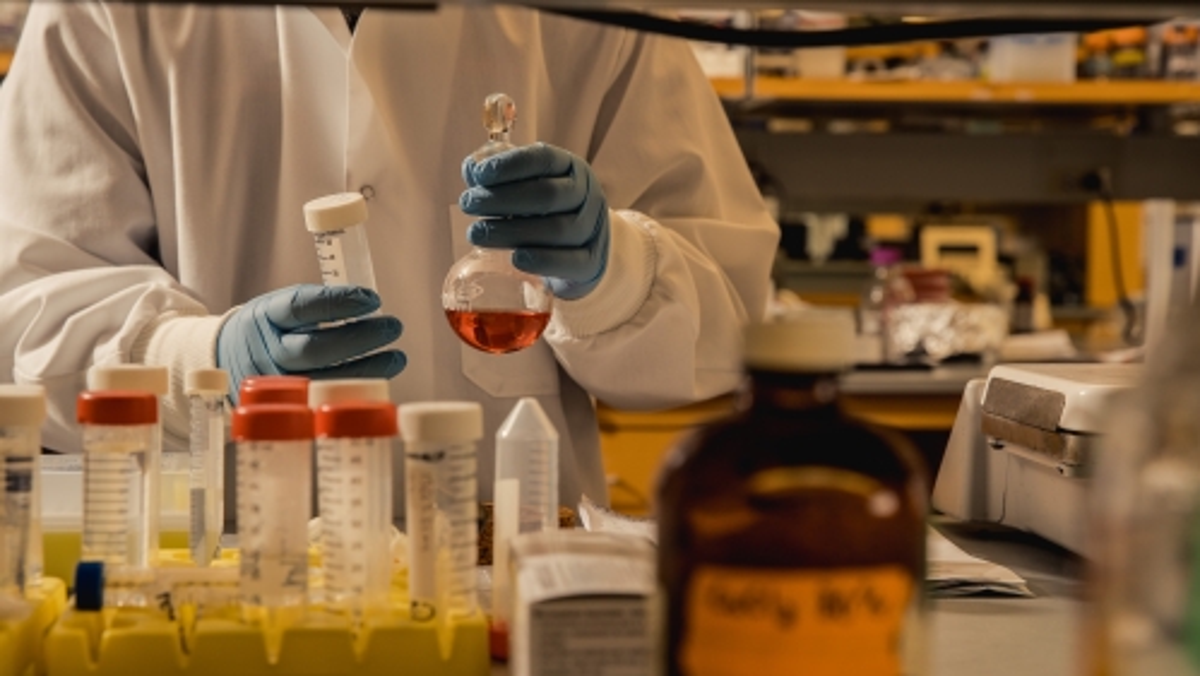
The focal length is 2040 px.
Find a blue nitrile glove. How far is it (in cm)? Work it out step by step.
Location: (306, 342)
Endpoints: (217, 340), (400, 330)
Size in the image = √((400 − 217)² + (340 − 330)²) = 183 px
Actual size ≈ 10.4 cm
Depth = focal length × actual size ÷ size in the image = 2040 × 10.4 ÷ 183 = 115.9 cm
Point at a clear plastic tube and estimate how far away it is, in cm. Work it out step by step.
Location: (357, 523)
Endpoints: (354, 439), (359, 617)
Size in the image = √((359 − 354)² + (617 − 439)²) = 178 px
Actual size ≈ 7.5 cm
Depth = focal length × actual size ÷ size in the image = 2040 × 7.5 ÷ 178 = 86.0 cm
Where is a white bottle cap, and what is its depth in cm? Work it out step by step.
Location: (804, 342)
Endpoints: (744, 352), (852, 338)
Size in the image = √((852 − 744)² + (352 − 338)²) = 109 px
Actual size ≈ 3.7 cm
Depth = focal length × actual size ÷ size in the image = 2040 × 3.7 ÷ 109 = 69.2 cm
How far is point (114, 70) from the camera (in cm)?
139.0
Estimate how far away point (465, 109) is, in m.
1.39
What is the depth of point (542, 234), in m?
1.16
